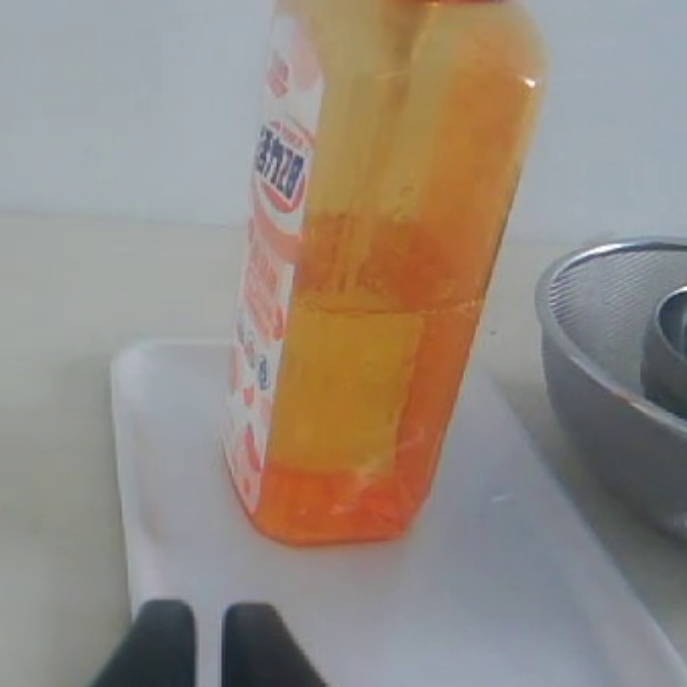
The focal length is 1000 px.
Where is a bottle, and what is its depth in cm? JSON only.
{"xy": [401, 102], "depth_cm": 31.1}
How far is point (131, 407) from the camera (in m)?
0.479
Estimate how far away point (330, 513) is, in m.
0.399
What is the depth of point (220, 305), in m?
0.576
